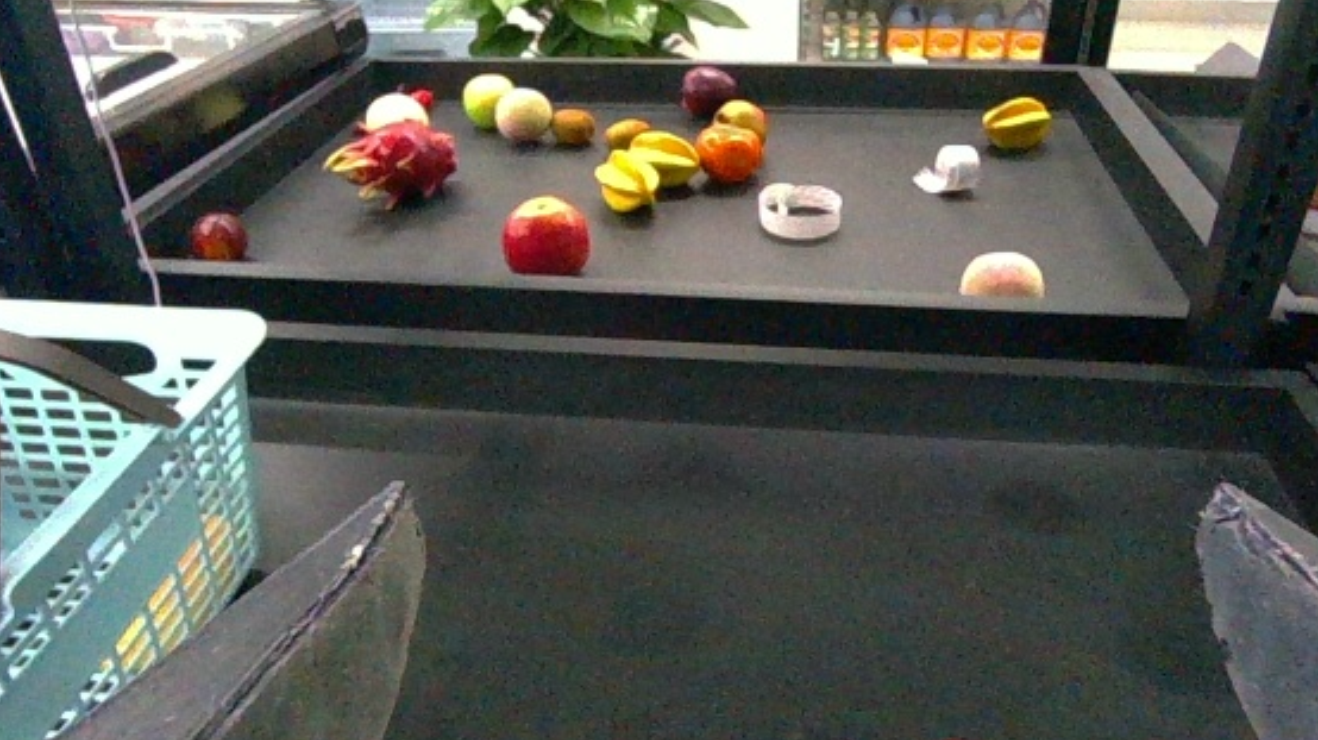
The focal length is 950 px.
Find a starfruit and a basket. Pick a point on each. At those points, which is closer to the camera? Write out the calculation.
Starfruit: at (1019, 124), depth ≈ 131.6 cm
Basket: at (129, 536), depth ≈ 51.6 cm
Depths: 51.6 < 131.6
Closer to the camera: basket
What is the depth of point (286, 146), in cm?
125.7
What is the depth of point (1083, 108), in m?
1.397
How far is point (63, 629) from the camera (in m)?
0.463
